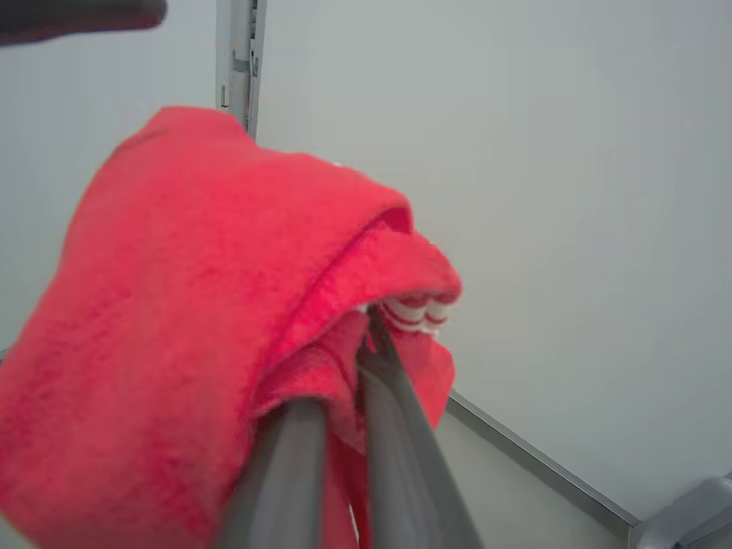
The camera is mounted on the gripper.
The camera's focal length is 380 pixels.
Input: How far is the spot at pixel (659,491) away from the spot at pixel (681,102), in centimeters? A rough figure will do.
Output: Approximately 54 cm.
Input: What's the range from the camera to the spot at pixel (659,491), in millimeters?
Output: About 576 mm from the camera.
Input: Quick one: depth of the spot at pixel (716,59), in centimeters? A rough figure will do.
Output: 39 cm from the camera.
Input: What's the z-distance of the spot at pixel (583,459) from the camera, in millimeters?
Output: Its depth is about 629 mm.
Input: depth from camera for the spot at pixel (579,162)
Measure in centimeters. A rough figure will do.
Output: I'd say 49 cm.
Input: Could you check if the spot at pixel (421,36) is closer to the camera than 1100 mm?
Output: yep
